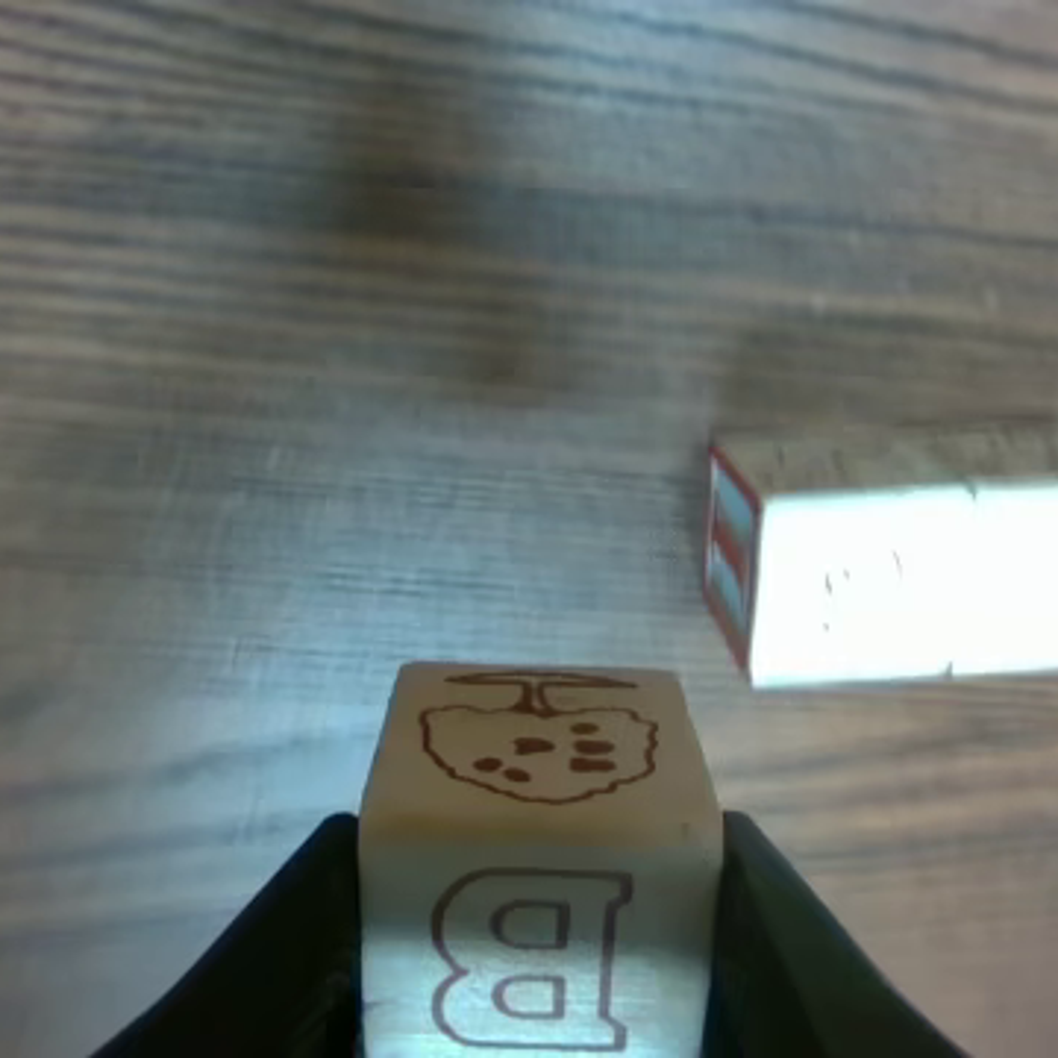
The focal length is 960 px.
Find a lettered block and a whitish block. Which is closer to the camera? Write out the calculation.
Lettered block: pixel (536, 821), depth ~ 8.2 cm
Whitish block: pixel (930, 553), depth ~ 13.5 cm
Comparison: 8.2 < 13.5
Answer: lettered block
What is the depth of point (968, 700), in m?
0.183
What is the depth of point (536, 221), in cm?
14.2
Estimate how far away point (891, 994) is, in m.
0.062
